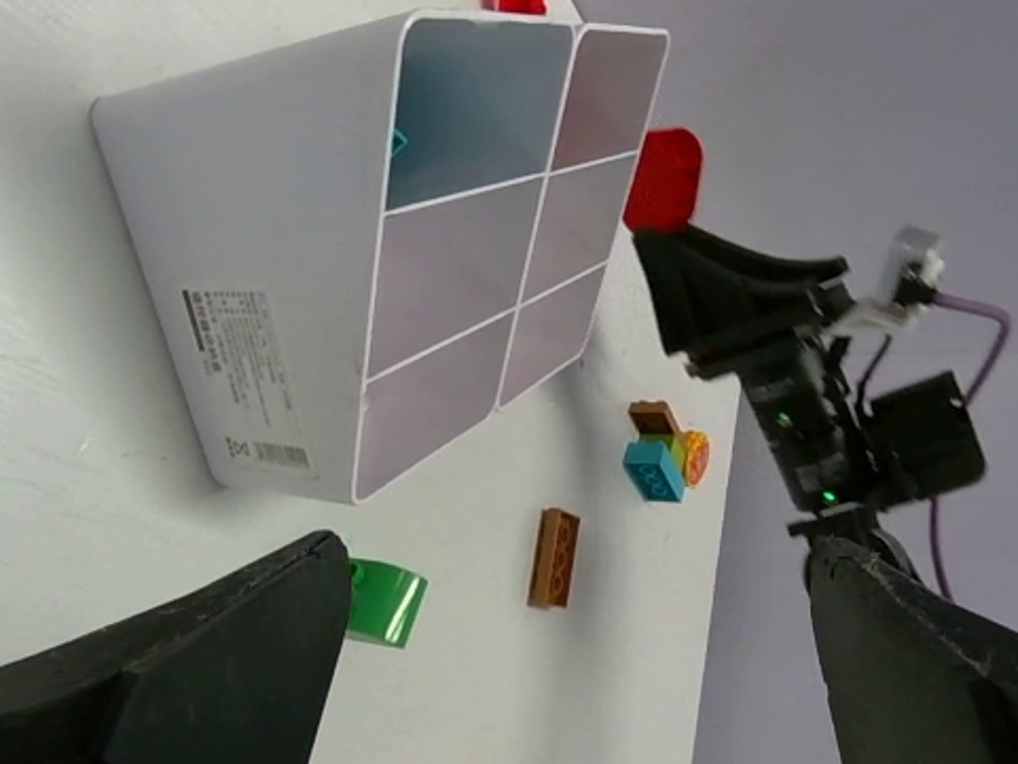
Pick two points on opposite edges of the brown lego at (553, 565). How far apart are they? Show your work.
Physical size ≈ 6.4 cm
Endpoints: (547, 606), (562, 510)
Apparent size = √((562 - 547)² + (606 - 510)²) = 97 px
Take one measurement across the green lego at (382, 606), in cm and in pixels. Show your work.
Physical size ≈ 3.3 cm
Endpoints: (375, 642), (391, 565)
Apparent size = √((391 - 375)² + (642 - 565)²) = 79 px
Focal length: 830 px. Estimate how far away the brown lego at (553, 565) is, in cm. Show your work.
Depth = focal length · physical size / apparent size = 830 · 6.4 / 97 = 54.8 cm
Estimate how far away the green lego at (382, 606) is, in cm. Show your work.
Depth = focal length · physical size / apparent size = 830 · 3.3 / 79 = 34.7 cm
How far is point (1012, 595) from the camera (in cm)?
84.7
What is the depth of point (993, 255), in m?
0.762
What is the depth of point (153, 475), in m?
0.295
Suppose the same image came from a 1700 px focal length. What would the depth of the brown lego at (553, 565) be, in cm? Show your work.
Depth = focal length · physical size / apparent size = 1700 · 6.4 / 97 = 112.2 cm
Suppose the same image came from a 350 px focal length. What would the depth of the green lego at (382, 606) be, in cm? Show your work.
Depth = focal length · physical size / apparent size = 350 · 3.3 / 79 = 14.6 cm
